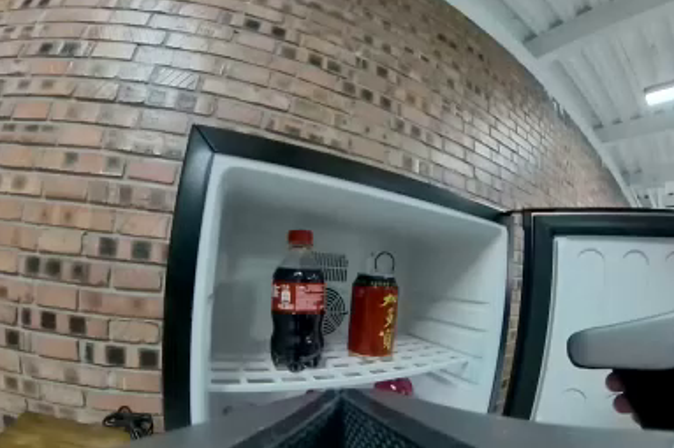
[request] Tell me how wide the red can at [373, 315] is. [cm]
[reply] 6.3 cm
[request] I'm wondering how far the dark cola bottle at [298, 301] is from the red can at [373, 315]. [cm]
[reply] The distance is about 11.1 cm.
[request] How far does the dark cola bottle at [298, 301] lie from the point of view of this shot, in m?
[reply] Approximately 0.280 m.
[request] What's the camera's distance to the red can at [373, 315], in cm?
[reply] Estimated at 33.6 cm.
